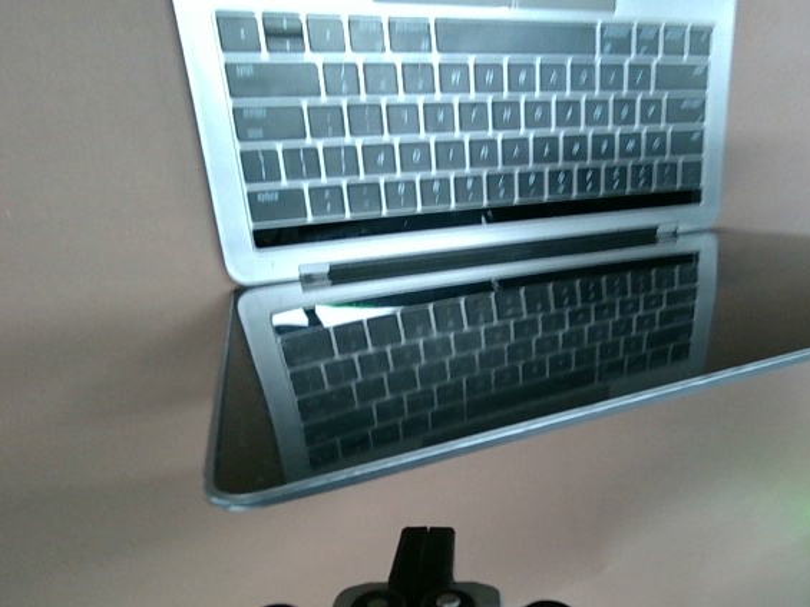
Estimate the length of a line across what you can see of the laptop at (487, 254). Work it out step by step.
Actual span ≈ 26.7 cm
Edge pixels: (224, 254), (714, 254)
Span in the image = 714 - 224 = 490 px
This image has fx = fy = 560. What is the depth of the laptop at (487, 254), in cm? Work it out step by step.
Depth = focal length × actual span / span in the image = 560 × 26.7 / 490 = 30.5 cm
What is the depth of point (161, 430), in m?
0.286
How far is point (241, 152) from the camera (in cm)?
25.8
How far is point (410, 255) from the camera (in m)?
0.302
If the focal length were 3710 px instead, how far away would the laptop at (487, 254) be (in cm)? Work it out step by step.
Depth = focal length × actual span / span in the image = 3710 × 26.7 / 490 = 202.2 cm
